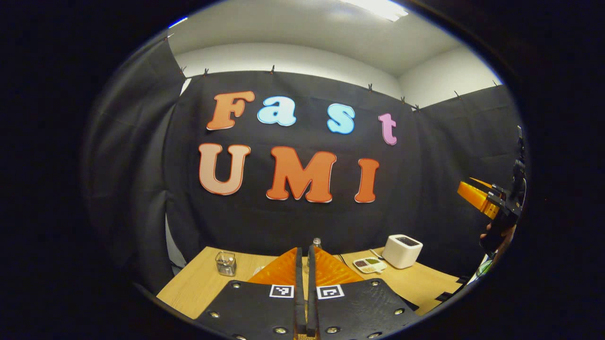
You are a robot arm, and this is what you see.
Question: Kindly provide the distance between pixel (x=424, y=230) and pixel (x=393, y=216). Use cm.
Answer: 28.6 centimetres

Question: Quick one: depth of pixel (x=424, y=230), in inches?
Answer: 24.3 inches

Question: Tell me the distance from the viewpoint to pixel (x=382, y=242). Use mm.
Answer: 651 millimetres

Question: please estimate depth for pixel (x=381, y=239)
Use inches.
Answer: 25.6 inches

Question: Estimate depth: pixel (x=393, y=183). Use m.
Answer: 0.682 metres

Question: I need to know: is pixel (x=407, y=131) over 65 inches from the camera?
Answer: no

